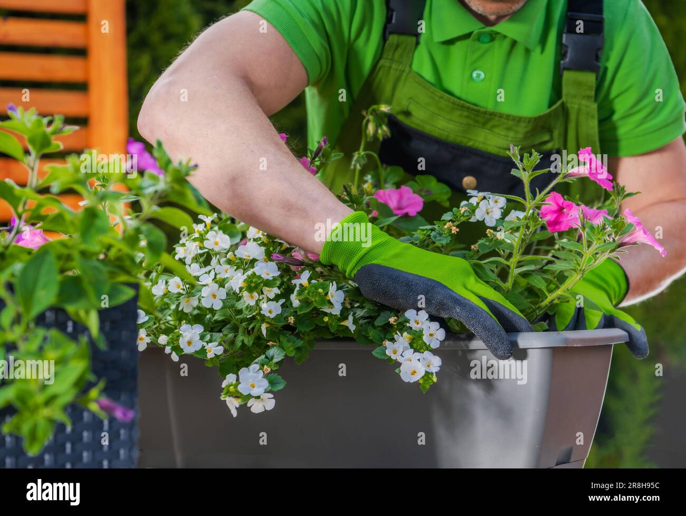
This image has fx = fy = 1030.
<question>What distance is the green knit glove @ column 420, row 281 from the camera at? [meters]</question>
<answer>1.067 m.</answer>
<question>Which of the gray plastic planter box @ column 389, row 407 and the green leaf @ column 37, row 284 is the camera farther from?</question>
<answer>The gray plastic planter box.</answer>
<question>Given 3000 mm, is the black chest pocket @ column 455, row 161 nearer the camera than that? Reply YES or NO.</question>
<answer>YES.</answer>
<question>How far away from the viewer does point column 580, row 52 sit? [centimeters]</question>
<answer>148.7 cm.</answer>
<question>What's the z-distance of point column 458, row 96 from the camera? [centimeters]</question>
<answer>153.6 cm.</answer>
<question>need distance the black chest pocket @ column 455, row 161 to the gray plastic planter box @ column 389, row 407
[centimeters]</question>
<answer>54.6 cm.</answer>
